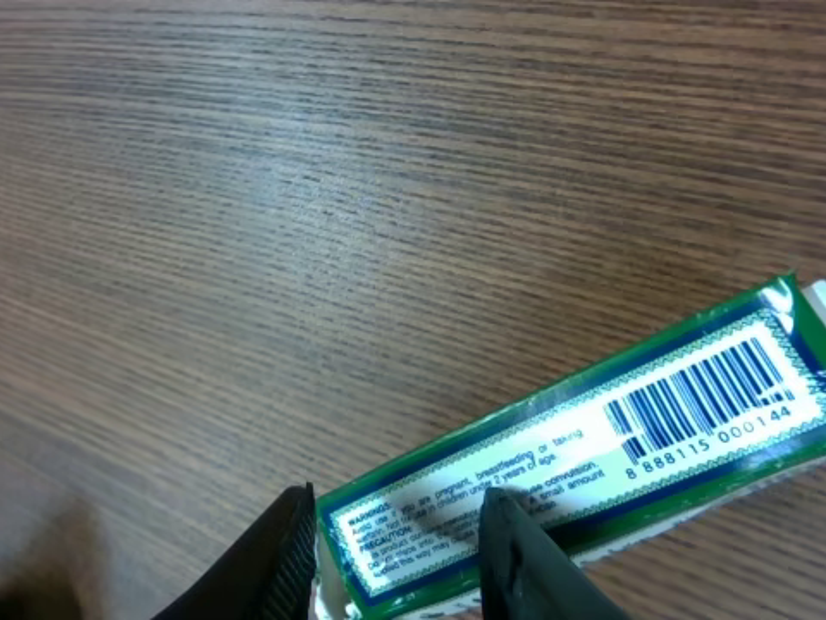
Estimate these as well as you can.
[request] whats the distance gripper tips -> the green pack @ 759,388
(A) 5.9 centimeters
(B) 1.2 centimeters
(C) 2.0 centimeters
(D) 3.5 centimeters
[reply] (A)
